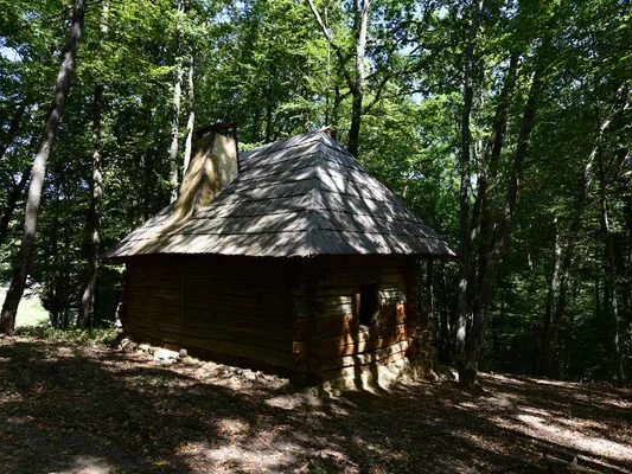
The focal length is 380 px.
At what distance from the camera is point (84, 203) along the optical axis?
18.4m

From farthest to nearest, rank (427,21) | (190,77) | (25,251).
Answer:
(190,77) → (427,21) → (25,251)

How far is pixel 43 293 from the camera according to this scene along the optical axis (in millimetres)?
25035

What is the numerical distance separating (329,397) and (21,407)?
200 inches

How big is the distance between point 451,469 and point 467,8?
13329 mm

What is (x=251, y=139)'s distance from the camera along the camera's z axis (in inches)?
944

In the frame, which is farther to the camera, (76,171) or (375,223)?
(76,171)

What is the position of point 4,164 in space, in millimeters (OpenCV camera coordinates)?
(-13379, -3126, 15918)

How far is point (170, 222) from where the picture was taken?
1085 cm

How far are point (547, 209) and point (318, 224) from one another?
11.9 m

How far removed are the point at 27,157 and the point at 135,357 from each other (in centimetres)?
1165

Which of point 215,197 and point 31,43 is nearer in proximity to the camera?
point 215,197

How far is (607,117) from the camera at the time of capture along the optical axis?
12.0 metres

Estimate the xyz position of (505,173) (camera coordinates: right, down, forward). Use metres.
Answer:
(7.37, -2.47, 14.90)

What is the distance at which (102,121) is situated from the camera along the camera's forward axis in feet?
58.6

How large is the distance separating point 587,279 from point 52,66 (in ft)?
95.3

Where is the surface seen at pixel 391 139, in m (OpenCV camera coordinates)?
(3.39, -4.38, 17.06)

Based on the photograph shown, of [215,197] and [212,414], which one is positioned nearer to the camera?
[212,414]

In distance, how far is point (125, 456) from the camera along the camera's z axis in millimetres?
4338

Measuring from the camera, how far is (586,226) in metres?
17.1

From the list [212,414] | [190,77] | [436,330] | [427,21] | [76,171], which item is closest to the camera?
[212,414]

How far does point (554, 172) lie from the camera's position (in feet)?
47.7

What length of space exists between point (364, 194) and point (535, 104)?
174 inches
